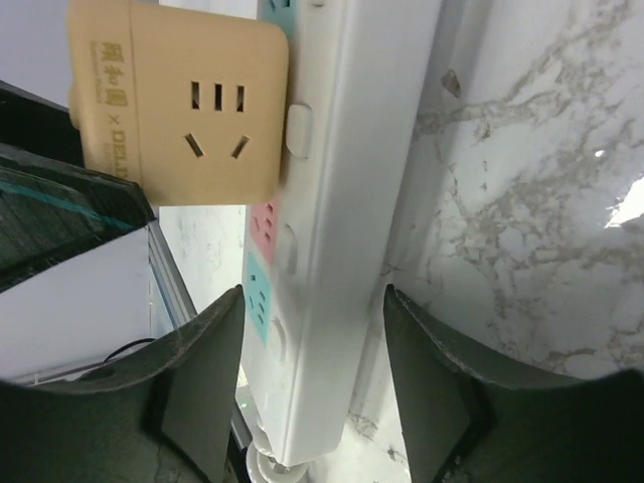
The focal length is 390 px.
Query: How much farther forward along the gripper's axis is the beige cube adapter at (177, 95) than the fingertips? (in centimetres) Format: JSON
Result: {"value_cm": 1.9}
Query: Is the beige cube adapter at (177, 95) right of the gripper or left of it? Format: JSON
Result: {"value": "left"}
